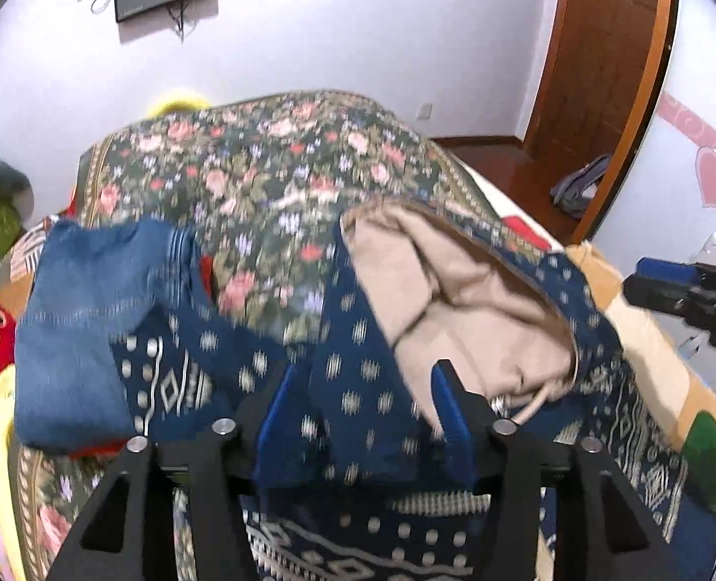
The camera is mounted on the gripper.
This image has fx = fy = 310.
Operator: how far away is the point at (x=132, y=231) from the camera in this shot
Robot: 282 millimeters.
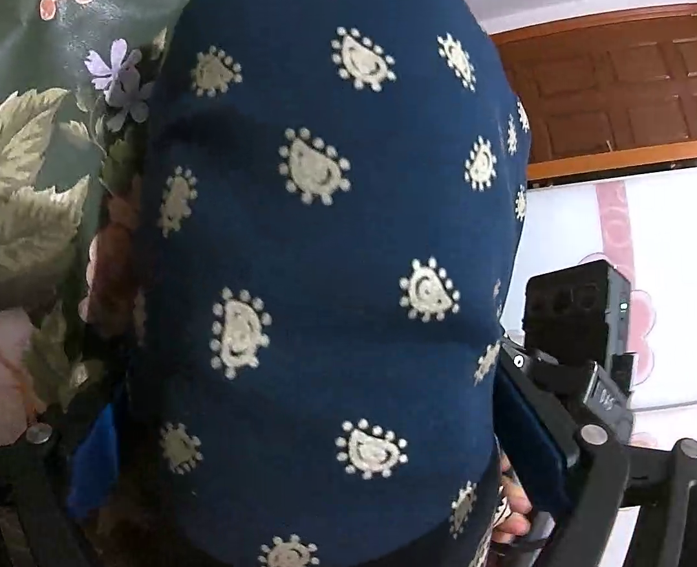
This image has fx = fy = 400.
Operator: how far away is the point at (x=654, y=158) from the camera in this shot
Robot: 829 millimeters.
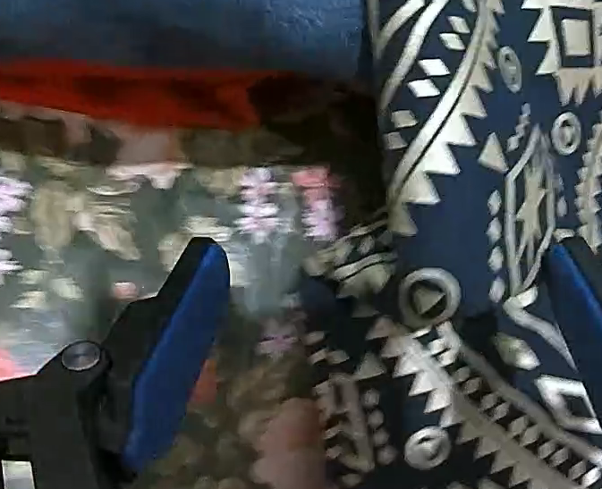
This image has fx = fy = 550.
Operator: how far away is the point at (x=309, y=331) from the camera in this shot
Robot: 166 millimeters.
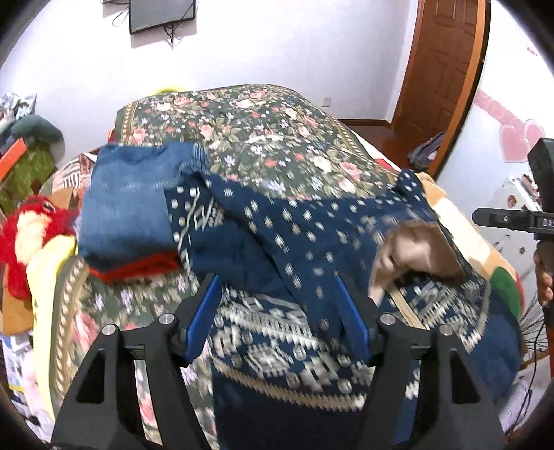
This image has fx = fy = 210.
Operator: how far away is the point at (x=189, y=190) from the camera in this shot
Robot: 241 millimeters.
